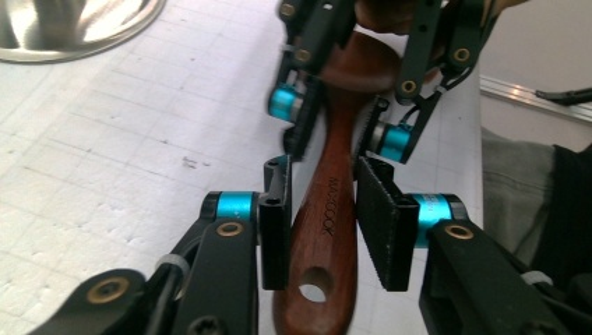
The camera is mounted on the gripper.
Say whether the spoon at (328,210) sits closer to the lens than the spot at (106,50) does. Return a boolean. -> True
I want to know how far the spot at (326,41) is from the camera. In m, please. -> 0.136 metres
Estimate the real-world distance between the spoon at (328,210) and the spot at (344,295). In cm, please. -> 2.5 centimetres
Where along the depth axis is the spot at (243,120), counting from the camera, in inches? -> 7.4 inches
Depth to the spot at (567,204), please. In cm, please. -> 23.4 centimetres
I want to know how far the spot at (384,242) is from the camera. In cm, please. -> 7.7 centimetres
